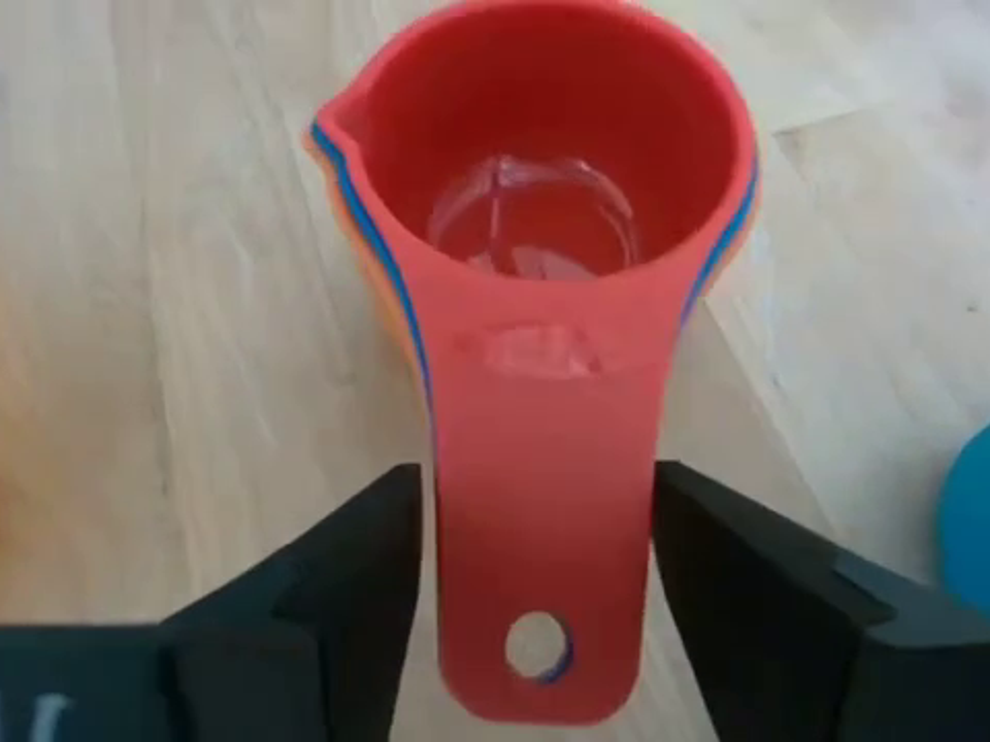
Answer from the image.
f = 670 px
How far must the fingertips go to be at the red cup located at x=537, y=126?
Distance is 0.075 m.

